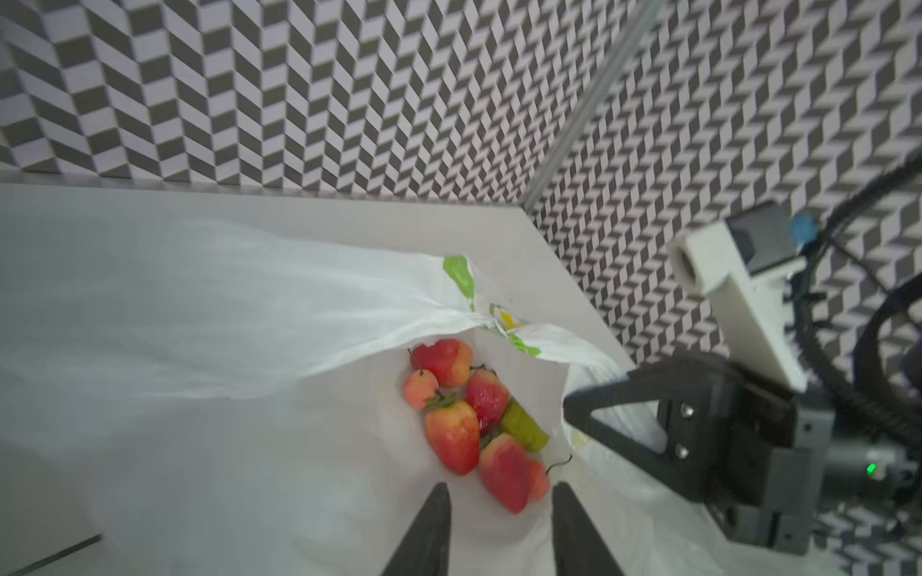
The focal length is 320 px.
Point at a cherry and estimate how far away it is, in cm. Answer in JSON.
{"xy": [420, 389], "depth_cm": 37.7}
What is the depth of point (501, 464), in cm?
35.5
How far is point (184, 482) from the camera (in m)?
0.25
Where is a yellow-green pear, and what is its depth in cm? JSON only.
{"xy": [524, 426], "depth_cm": 39.8}
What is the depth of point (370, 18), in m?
0.38
